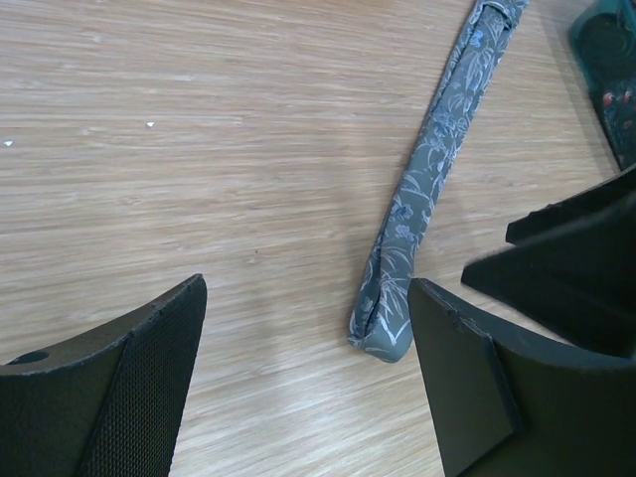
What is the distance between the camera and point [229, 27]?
about 31.9 centimetres
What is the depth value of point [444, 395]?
about 11.4 centimetres
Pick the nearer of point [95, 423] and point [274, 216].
point [95, 423]
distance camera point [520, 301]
about 18.8 centimetres
